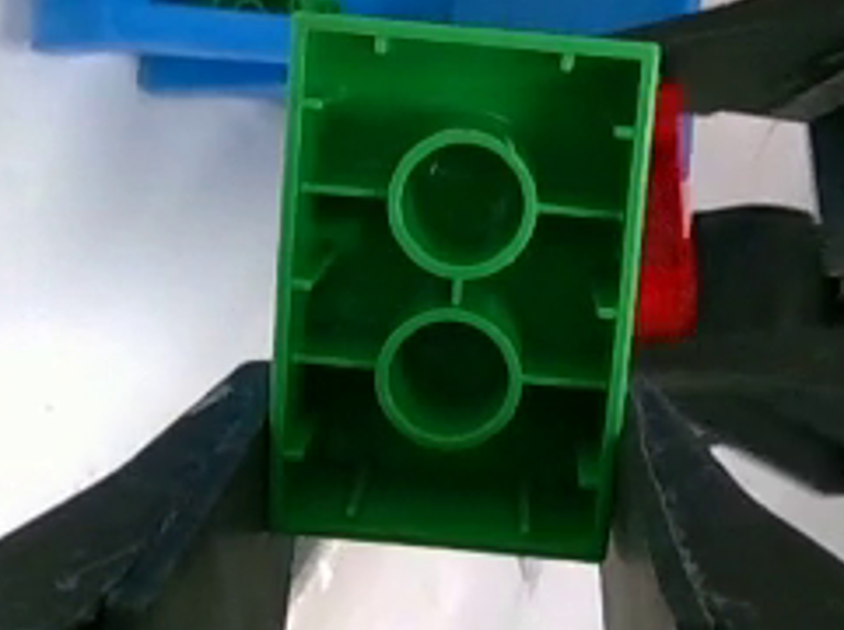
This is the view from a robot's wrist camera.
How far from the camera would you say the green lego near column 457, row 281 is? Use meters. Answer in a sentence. Along the camera's viewing axis, the green lego near column 457, row 281 is 0.127 metres out.
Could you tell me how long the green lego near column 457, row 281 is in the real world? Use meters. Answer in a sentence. Lengthwise, the green lego near column 457, row 281 comes in at around 0.048 metres.
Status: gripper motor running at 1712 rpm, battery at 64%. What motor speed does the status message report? 1712 rpm
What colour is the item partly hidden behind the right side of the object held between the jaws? Red
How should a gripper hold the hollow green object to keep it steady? Grip it evenly by two opposite outer walls without squeezing too hard.
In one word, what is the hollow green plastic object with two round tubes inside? Brick
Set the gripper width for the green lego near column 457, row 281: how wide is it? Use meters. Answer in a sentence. The real width of the green lego near column 457, row 281 is roughly 0.033 metres.
